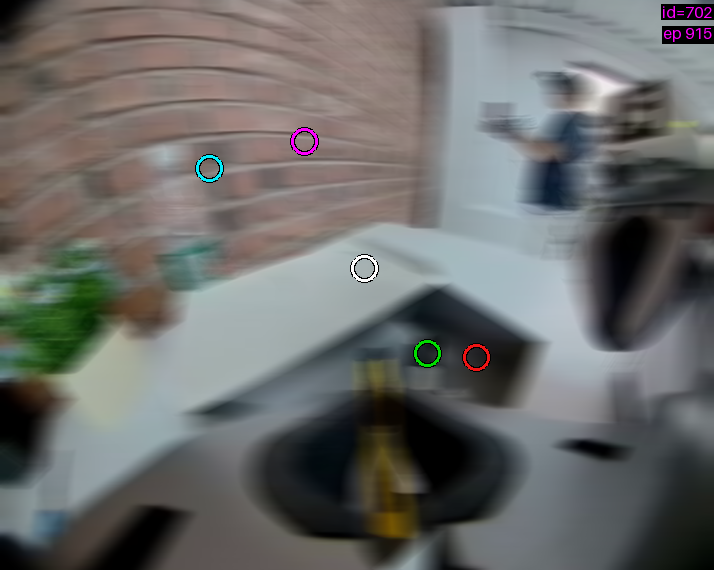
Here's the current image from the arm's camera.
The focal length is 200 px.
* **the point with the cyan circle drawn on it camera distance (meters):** 0.26
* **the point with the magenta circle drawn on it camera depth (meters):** 0.39
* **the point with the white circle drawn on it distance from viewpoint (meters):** 0.22
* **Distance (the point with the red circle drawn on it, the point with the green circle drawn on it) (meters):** 0.06
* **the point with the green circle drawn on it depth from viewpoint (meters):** 0.17
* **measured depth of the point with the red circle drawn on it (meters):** 0.18
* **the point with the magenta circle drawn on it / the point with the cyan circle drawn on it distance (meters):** 0.22
